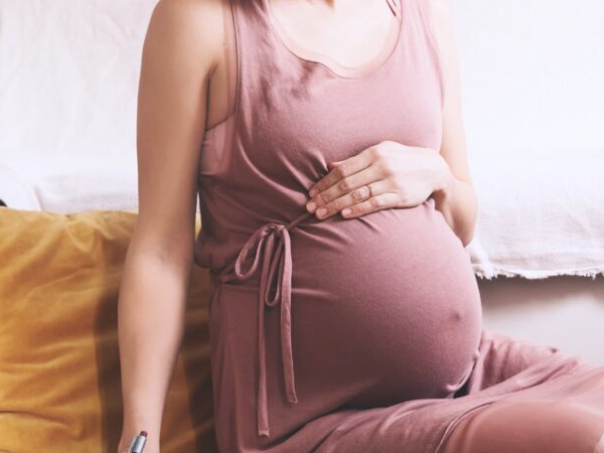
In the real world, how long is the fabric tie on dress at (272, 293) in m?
The overall length of the fabric tie on dress at (272, 293) works out to 0.24 m.
